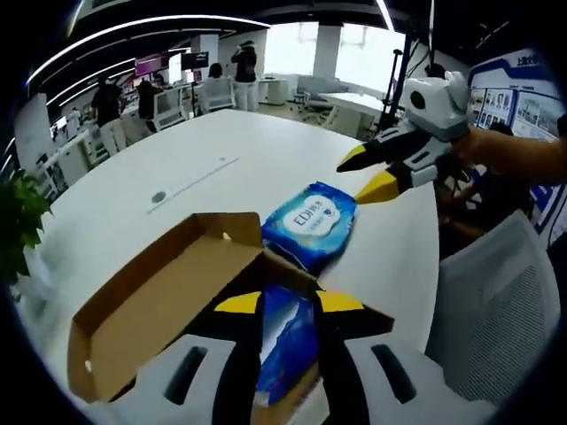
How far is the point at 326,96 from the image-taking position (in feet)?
6.30

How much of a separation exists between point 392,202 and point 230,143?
0.53m

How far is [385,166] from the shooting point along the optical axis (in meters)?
0.55

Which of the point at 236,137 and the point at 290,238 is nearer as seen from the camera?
the point at 290,238

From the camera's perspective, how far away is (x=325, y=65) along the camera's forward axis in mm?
3678

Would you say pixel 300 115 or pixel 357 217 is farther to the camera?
pixel 300 115

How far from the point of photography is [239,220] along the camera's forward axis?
207 millimetres

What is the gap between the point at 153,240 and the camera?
278mm

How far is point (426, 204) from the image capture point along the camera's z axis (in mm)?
420

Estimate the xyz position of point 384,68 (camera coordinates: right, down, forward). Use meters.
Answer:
(2.252, -3.365, 3.039)

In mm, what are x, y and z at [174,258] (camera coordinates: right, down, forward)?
(-176, 73, 241)

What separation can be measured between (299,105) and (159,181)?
15.080 feet

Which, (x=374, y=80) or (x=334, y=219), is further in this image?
(x=374, y=80)

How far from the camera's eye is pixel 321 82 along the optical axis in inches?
142.69

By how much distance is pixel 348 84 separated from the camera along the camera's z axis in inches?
145.77

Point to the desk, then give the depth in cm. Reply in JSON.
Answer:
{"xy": [177, 168], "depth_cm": 45.8}

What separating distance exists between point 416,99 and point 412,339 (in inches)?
12.48

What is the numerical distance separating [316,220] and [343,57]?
16.655 ft
